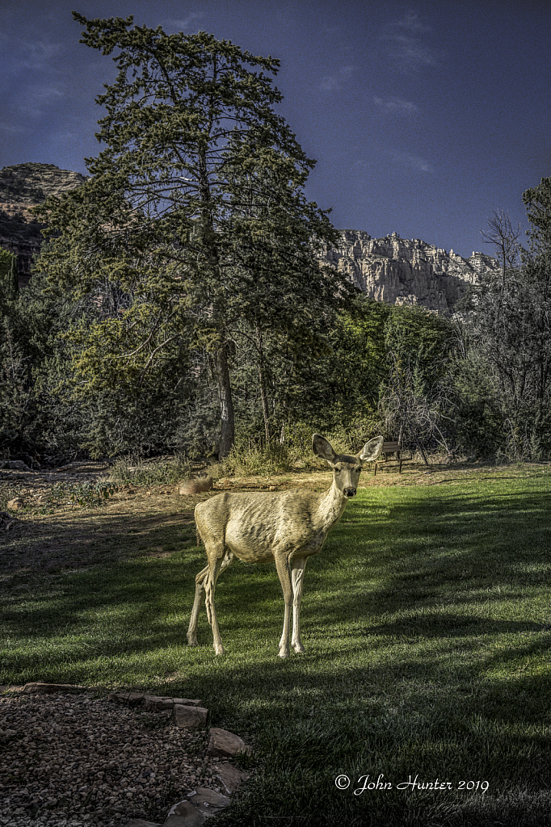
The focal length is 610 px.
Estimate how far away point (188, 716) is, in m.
4.18
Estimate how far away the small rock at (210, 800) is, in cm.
327.1
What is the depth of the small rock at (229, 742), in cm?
383.2
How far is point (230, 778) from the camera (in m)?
3.52
